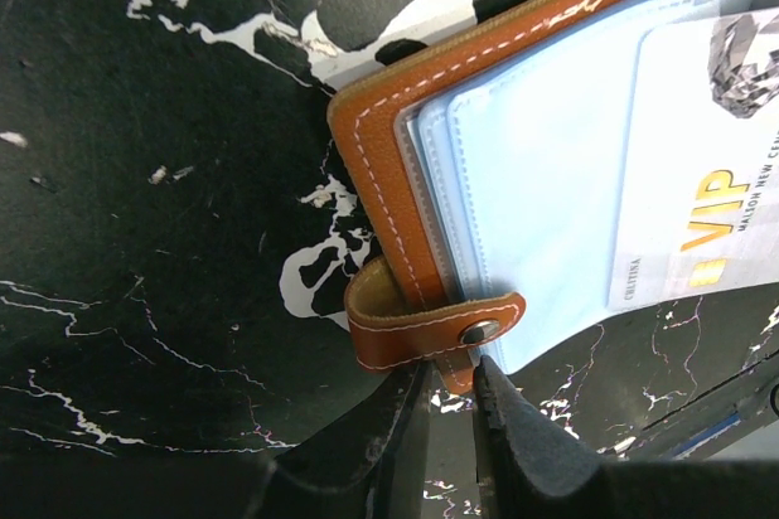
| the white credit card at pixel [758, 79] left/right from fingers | right by 6 cm |
